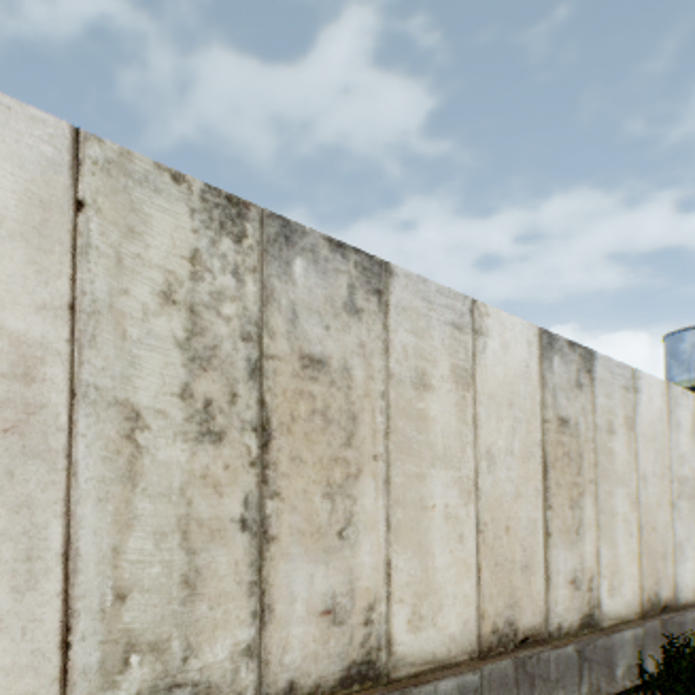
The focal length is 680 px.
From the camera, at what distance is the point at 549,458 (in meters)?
6.83

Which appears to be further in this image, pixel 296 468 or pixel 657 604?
pixel 657 604

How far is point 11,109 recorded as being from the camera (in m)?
3.04

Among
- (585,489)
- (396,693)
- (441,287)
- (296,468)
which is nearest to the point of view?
(296,468)

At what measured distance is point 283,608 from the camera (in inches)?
149

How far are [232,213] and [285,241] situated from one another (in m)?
0.44

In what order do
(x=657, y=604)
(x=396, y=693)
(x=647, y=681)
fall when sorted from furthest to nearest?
1. (x=657, y=604)
2. (x=647, y=681)
3. (x=396, y=693)

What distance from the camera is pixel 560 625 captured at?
6554mm

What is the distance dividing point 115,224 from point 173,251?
1.17 feet

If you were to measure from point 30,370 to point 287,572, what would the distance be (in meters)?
1.92

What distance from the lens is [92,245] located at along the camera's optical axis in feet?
10.6

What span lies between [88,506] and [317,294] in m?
2.13

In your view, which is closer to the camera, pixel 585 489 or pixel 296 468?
pixel 296 468

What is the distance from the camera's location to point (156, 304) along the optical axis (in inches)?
137

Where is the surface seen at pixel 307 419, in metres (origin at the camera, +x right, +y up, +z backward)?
(-0.26, -0.45, -4.23)

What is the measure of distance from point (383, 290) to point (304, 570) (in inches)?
82.8

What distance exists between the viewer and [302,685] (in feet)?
12.5

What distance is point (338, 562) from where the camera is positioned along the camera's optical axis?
4243mm

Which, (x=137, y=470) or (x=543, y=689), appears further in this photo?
(x=543, y=689)

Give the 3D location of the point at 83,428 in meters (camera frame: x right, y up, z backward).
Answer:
(-1.22, -0.36, -3.00)

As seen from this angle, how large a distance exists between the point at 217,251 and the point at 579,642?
17.6ft

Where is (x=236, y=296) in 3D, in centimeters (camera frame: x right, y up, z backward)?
(-64, 28, -394)

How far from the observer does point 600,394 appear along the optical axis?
26.3 feet
